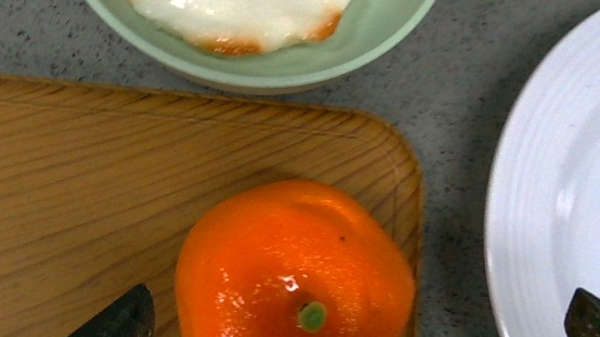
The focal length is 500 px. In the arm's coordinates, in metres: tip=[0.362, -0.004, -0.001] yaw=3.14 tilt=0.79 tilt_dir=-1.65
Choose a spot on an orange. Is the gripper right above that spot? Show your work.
Orange: at (296, 296)
Spot straight below the gripper: (335, 315)
Offset right in the image ≈ -0.010 m
Offset up in the image ≈ 0.005 m
Image right, in the arm's axes = (cos(yaw), sin(yaw)) = (cos(3.14), sin(3.14)) = (-1.000, 0.002)
Image up, in the arm's axes = (-sin(yaw), cos(yaw)) = (-0.002, -1.000)
Move = offset right × image right + offset up × image up = -0.010 × (-1.000, 0.002) + 0.005 × (-0.002, -1.000) = (0.010, -0.005) m
Target = tip + move = (0.362, -0.004) + (0.010, -0.005) = (0.372, -0.009) m
Length of the move = √(0.010² + (-0.005)²) = 0.011 m
Lined up (within 0.02 m)? 0.011 < 0.02, so yes
